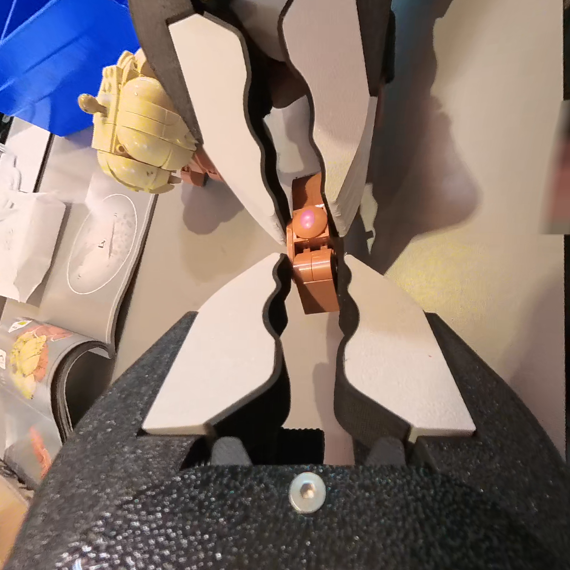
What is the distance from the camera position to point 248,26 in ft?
0.423

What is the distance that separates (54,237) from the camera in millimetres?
379

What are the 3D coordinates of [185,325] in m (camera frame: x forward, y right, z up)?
(0.090, -0.028, -0.012)

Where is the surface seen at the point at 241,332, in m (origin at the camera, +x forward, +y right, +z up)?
(0.087, -0.012, -0.013)

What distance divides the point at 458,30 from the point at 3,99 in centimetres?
46.6

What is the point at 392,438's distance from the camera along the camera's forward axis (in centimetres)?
6.2

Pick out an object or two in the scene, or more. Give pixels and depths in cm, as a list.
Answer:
- pale counter [460, 315]: 14.2 cm
- open booklet [99, 233]: 33.5 cm
- tan brick-built model [138, 143]: 18.5 cm

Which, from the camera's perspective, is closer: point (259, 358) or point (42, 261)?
point (259, 358)

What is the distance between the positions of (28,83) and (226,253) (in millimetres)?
298

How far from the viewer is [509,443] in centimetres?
5.6

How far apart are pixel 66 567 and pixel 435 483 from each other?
5.5cm

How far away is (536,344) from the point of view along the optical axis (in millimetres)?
123

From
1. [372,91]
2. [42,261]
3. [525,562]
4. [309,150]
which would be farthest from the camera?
[42,261]

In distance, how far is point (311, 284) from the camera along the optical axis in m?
0.125

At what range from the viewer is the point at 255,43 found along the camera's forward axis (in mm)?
134

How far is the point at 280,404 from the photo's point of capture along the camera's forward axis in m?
0.076

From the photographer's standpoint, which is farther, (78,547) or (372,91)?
(372,91)

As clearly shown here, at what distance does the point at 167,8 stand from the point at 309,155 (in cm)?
11.6
